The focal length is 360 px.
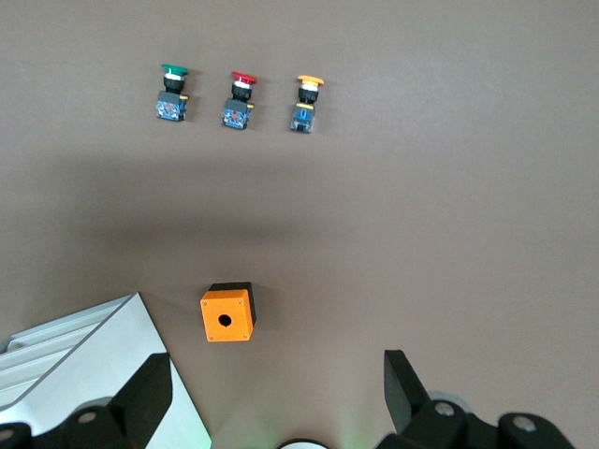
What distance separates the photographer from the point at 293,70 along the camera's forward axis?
0.54 m

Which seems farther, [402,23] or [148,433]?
[402,23]

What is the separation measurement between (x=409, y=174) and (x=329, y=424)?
50.2 centimetres

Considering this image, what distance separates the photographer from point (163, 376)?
141 millimetres

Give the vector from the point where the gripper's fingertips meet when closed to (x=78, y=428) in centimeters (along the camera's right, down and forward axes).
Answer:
(-5.1, -0.4, -6.5)

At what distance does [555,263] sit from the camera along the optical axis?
1.914ft

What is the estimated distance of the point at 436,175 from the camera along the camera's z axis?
0.56 meters

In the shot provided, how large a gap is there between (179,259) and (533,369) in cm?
65.7

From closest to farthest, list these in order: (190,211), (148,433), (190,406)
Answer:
1. (148,433)
2. (190,211)
3. (190,406)

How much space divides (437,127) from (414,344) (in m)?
0.37

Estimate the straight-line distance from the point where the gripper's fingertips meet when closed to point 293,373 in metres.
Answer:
0.56

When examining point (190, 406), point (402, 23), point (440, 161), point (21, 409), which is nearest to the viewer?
point (21, 409)

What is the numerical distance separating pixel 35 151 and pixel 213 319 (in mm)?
411

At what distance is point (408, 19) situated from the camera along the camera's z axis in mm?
506

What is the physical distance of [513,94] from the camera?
0.52 meters

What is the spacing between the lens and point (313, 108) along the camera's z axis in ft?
1.70

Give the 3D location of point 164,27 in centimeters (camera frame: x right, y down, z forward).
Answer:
(-20.4, -29.5, 53.4)

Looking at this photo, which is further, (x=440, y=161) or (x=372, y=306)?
(x=372, y=306)

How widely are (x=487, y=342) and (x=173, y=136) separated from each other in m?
0.64

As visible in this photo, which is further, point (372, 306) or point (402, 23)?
point (372, 306)

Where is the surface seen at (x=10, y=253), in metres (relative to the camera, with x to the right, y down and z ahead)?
(-0.533, 0.051, 0.656)

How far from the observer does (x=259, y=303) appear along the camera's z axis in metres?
0.64

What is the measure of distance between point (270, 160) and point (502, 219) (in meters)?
0.38

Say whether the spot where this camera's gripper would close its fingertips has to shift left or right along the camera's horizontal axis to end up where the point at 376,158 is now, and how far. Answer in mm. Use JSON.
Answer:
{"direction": "right", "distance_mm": 127}

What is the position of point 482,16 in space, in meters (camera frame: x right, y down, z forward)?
(0.251, -0.291, 0.498)

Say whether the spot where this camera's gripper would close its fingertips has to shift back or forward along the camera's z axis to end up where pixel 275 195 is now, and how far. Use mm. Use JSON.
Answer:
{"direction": "forward", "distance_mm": 426}

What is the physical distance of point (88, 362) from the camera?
1.601 feet
